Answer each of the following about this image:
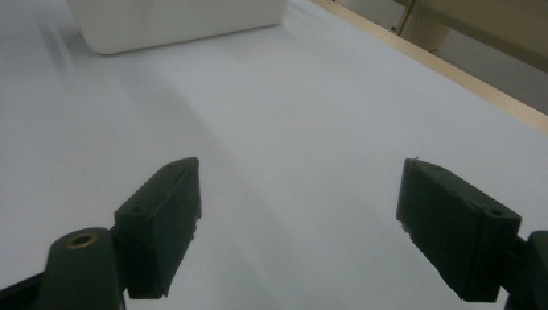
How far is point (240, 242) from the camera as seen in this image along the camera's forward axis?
0.622 ft

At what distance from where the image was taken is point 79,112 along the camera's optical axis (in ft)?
0.833

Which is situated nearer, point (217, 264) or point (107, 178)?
point (217, 264)

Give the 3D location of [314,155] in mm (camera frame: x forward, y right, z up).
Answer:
(252, 36, 0)

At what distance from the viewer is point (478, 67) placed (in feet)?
6.721

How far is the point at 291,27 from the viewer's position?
429mm

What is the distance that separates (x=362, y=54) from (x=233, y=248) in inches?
12.81

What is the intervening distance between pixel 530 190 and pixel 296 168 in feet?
0.684

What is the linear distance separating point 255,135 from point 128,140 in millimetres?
107

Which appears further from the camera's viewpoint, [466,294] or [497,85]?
[497,85]

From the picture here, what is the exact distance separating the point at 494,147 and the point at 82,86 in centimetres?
41.6

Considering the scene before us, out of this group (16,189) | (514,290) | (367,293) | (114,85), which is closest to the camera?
(514,290)

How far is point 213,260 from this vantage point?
0.179m

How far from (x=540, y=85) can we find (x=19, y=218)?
272.4 cm

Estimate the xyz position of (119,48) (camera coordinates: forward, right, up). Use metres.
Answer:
(0.320, -0.173, 0.120)

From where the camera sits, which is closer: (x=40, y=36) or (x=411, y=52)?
(x=40, y=36)

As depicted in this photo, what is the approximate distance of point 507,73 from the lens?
6.681 ft

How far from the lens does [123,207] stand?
67mm

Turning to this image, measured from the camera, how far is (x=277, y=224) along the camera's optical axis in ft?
0.661

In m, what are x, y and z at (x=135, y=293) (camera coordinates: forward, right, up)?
(0.068, -0.033, -0.033)

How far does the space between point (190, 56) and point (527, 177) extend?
369mm

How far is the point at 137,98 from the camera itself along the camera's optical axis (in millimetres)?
278

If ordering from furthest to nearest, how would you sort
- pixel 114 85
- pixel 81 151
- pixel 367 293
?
1. pixel 114 85
2. pixel 81 151
3. pixel 367 293
